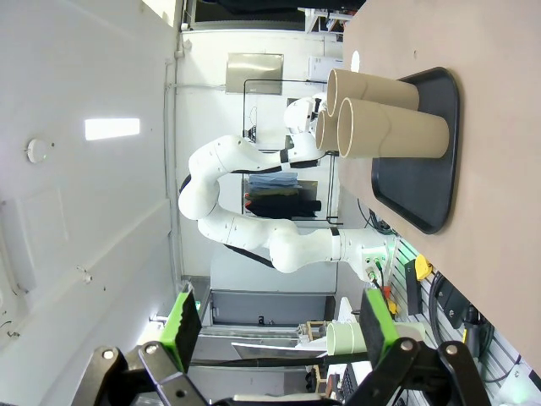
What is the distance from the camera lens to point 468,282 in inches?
13.58

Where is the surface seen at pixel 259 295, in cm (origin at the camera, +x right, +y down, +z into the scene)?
(-26.9, 139.4, 487.4)

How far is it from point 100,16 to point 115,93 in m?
0.839

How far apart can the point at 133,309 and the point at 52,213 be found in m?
1.842

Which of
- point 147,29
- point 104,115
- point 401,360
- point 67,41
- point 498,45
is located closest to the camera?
point 401,360

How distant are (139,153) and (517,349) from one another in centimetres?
384.4

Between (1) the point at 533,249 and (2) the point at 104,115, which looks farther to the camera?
(2) the point at 104,115

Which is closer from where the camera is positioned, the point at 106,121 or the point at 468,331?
the point at 468,331

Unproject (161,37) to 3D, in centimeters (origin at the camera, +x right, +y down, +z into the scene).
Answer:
(-164.9, -250.1, 375.9)

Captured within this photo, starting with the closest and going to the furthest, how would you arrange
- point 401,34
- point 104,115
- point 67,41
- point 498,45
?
1. point 498,45
2. point 401,34
3. point 67,41
4. point 104,115

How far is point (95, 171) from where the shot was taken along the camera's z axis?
244.5 cm

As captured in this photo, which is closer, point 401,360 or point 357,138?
point 401,360

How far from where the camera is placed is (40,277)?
1.645 metres

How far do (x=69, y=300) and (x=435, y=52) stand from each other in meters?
2.586

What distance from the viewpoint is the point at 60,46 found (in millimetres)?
1663

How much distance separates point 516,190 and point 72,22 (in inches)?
110.04

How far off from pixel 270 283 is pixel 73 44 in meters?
4.164

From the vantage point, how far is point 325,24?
3425mm

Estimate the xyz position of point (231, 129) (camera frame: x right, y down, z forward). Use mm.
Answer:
(-691, -1250, 4640)

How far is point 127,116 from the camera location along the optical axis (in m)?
3.047

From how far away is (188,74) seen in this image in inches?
178.17

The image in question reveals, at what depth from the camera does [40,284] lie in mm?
1638

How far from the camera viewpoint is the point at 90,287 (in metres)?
2.269
